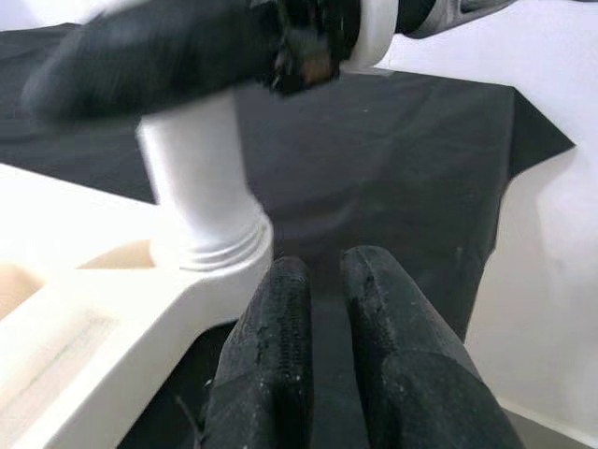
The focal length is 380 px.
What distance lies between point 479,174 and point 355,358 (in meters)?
0.34

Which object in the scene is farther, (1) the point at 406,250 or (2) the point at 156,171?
(1) the point at 406,250

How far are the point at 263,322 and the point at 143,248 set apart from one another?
17.5 cm

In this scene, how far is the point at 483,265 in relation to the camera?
0.943 ft

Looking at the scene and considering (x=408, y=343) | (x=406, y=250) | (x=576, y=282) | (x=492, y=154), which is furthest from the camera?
(x=576, y=282)

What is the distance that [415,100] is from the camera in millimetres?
488

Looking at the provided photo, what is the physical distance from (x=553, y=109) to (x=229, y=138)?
1.579ft

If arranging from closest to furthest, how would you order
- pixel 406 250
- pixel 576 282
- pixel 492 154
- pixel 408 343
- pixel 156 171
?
pixel 408 343 < pixel 156 171 < pixel 406 250 < pixel 492 154 < pixel 576 282

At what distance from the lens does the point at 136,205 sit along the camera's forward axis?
0.785 feet

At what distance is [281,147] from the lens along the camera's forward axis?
0.41m

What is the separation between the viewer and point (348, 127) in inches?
17.28

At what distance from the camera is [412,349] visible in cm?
6.0

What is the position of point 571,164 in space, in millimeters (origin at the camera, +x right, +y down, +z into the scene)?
(354, -86, 508)

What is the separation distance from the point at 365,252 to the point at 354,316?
0.059 feet

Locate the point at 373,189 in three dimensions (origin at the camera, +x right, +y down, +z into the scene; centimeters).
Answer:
(6.1, -3.5, 34.6)

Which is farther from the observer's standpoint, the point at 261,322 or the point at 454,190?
the point at 454,190

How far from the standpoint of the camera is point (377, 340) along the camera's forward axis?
65 millimetres

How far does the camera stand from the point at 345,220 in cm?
31.1

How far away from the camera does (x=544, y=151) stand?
0.51 metres

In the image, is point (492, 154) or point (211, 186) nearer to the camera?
point (211, 186)

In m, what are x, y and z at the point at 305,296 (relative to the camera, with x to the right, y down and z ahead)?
(0.000, 0.015, 0.081)

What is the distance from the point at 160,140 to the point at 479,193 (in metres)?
0.28

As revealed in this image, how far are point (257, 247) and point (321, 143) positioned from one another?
23.1 centimetres
